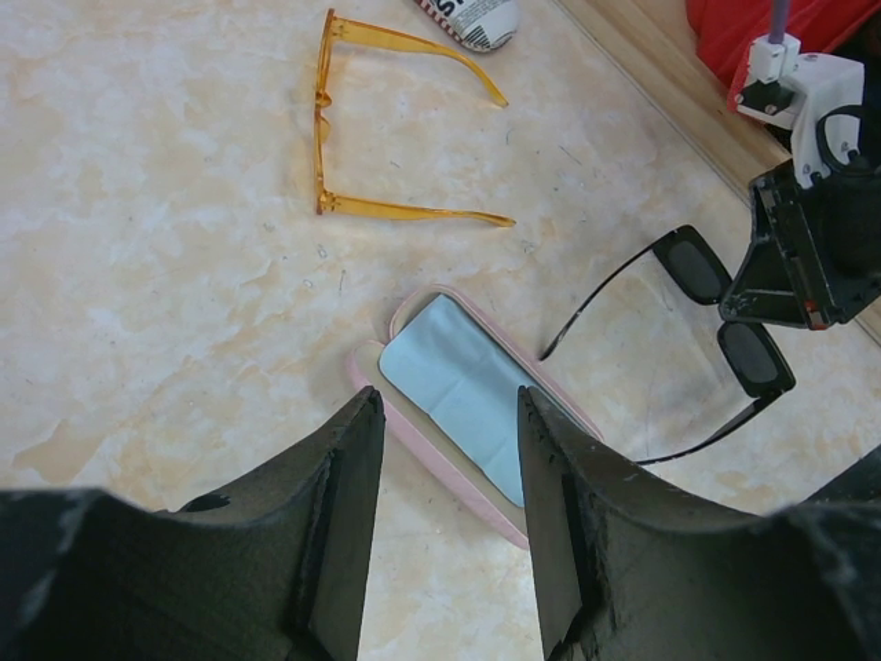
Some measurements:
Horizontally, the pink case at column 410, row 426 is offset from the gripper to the left.
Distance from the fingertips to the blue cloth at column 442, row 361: 0.197 m.
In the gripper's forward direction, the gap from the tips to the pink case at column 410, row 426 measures 0.078 m.
